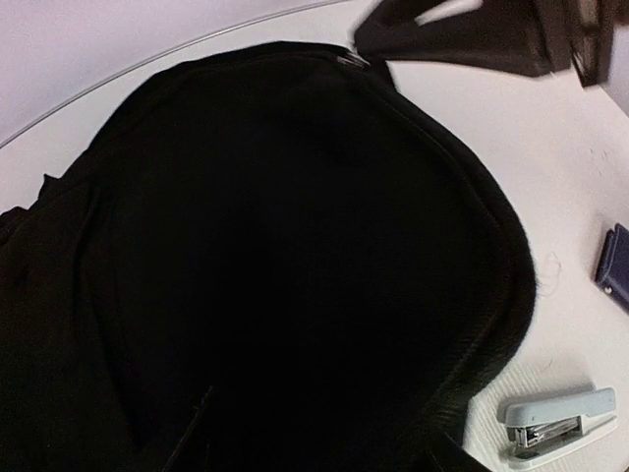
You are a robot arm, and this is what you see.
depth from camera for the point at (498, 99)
33.6 cm.

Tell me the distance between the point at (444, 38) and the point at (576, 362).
27.5 cm.

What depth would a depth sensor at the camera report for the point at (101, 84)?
43.3 cm.

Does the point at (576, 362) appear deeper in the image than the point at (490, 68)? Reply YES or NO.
YES.

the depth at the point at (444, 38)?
9.8 cm.

